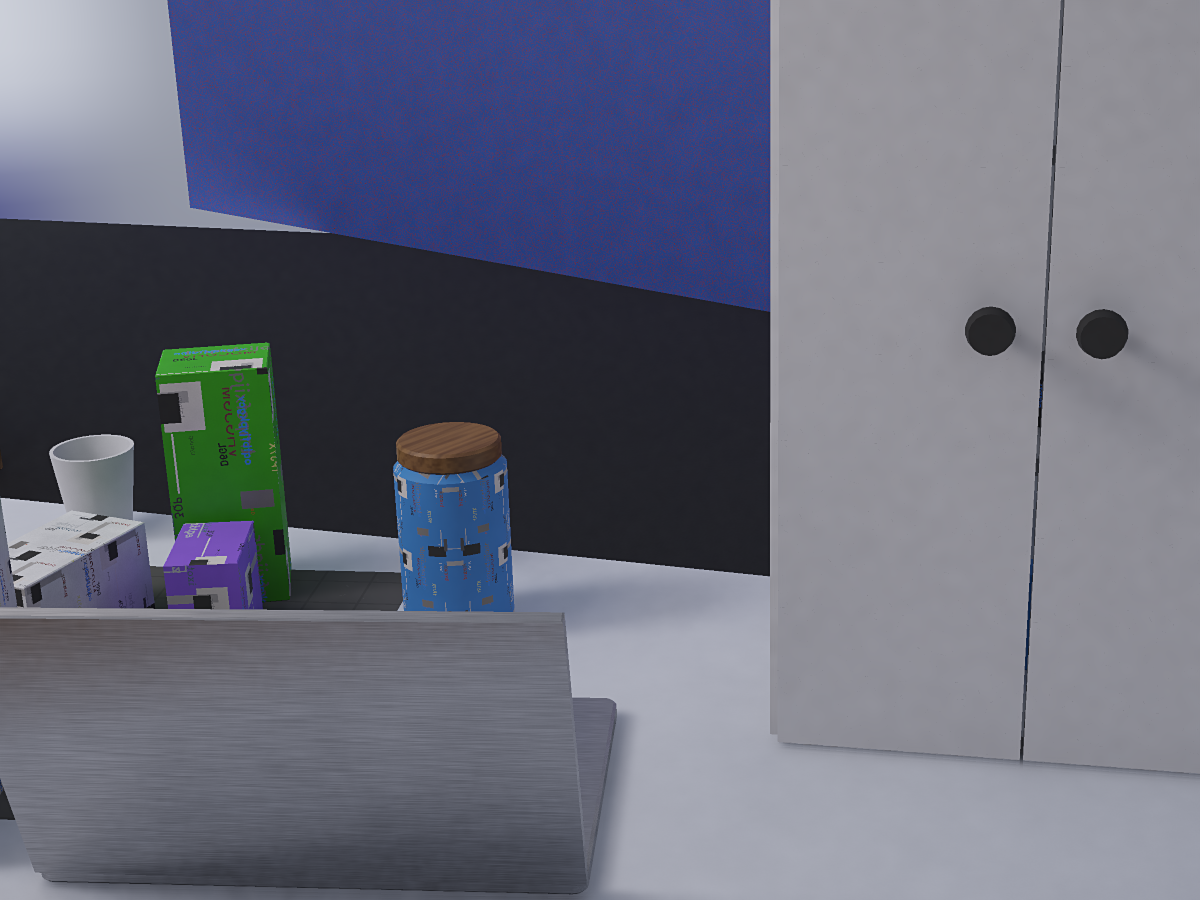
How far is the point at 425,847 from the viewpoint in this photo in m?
0.956

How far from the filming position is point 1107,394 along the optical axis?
3.283ft

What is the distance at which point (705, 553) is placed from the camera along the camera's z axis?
338.3cm

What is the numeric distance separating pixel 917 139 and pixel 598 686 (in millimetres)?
440

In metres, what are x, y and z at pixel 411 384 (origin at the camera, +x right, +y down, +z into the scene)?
(-0.477, -0.166, 4.475)

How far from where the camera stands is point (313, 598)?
1.357 metres

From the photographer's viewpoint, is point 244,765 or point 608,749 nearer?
point 244,765

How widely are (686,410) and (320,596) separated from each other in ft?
9.471

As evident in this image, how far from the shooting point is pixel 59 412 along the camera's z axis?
4.347 metres

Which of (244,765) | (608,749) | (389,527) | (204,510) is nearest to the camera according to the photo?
(244,765)

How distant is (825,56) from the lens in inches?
38.22

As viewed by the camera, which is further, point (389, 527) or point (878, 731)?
point (389, 527)

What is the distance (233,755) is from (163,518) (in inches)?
25.18

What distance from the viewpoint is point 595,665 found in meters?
1.234

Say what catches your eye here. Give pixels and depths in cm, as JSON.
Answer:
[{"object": "jar", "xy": [453, 519], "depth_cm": 123.5}, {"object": "laptop", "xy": [301, 748], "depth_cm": 91.7}]

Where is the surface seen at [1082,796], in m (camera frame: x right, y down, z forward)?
(0.287, 0.206, 1.051)

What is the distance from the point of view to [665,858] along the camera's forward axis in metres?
1.002

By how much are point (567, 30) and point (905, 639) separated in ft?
14.379
